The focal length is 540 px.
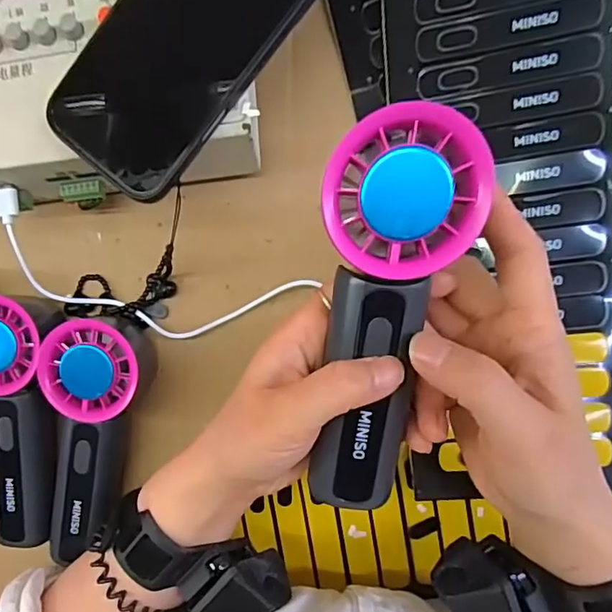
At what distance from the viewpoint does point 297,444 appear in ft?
0.732

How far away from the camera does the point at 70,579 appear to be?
274 millimetres

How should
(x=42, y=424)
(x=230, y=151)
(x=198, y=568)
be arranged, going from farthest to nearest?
(x=230, y=151)
(x=42, y=424)
(x=198, y=568)

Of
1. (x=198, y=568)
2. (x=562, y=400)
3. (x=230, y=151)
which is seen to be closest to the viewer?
(x=562, y=400)

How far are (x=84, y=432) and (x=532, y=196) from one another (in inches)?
11.29

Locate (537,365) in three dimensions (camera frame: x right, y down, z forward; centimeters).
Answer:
(8.6, 2.5, 22.2)

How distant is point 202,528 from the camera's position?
0.836 ft

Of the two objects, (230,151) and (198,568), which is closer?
(198,568)

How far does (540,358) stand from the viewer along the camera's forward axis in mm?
223

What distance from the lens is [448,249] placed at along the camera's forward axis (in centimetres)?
21.3

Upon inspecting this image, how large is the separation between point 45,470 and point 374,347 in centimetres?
22.0

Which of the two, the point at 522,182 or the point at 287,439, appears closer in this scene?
the point at 287,439

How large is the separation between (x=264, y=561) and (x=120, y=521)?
0.076 m

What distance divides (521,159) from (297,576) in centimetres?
27.6

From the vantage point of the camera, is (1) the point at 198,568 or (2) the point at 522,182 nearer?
(1) the point at 198,568

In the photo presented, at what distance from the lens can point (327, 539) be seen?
326 millimetres

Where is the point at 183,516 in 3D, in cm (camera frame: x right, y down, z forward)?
(-6.1, 10.4, 24.9)

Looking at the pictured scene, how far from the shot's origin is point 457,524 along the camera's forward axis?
32.8cm

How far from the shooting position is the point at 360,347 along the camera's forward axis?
0.213m

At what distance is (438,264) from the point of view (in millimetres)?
213

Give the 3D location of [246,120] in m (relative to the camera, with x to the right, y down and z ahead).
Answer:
(-0.038, -0.104, 0.334)

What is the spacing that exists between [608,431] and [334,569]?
17.4 centimetres

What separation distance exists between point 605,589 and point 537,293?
0.129m
